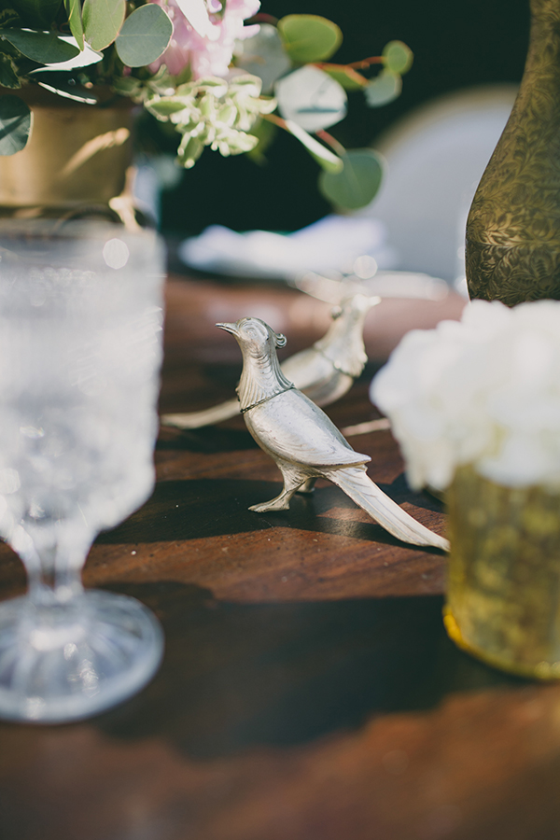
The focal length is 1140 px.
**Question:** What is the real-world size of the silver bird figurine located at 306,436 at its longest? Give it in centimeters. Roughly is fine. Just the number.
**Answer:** 13

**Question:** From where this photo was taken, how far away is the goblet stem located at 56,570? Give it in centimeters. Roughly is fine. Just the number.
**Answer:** 40

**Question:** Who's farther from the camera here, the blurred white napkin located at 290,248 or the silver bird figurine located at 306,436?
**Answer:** blurred white napkin

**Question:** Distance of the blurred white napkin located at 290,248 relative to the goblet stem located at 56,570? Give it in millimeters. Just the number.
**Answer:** 684

